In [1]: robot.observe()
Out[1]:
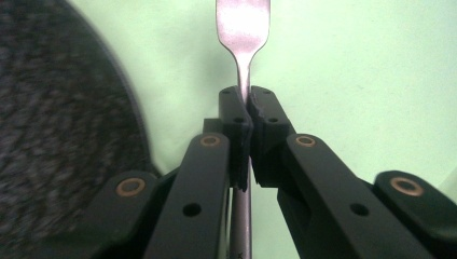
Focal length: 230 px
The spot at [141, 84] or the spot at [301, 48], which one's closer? spot at [141, 84]
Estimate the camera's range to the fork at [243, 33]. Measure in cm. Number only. 10.5
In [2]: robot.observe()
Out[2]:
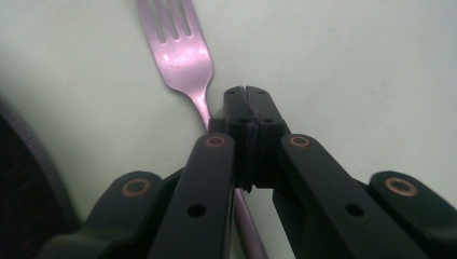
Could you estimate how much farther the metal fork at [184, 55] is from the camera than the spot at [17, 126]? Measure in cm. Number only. 2.9
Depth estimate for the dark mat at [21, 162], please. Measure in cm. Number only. 7.7
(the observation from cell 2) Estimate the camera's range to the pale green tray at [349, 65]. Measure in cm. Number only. 11.8
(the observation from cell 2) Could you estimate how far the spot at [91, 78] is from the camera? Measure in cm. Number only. 9.8
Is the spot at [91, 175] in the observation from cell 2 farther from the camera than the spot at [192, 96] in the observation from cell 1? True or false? False.
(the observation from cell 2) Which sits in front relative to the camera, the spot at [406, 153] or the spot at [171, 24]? spot at [171, 24]
